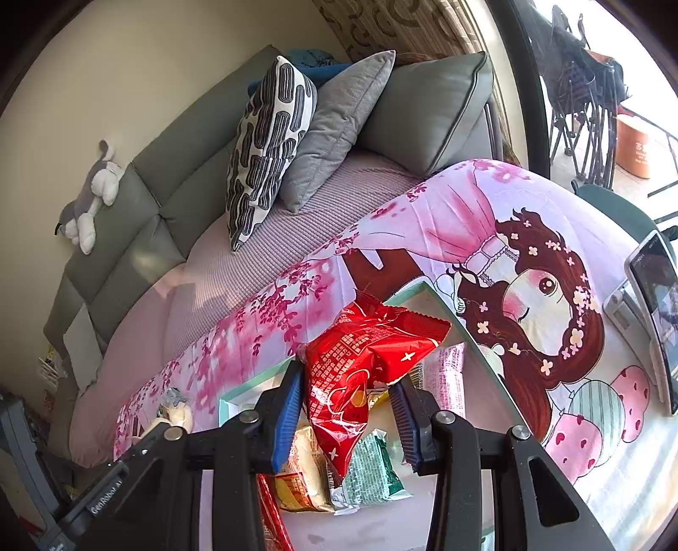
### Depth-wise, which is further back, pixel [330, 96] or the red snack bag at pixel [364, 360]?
pixel [330, 96]

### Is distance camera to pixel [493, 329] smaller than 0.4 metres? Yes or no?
yes

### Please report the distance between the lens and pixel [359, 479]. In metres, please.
0.17 metres

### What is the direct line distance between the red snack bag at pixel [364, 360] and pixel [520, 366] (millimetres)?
173 millimetres

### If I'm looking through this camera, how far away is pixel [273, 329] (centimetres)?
36 centimetres

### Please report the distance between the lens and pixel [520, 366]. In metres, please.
0.18 metres

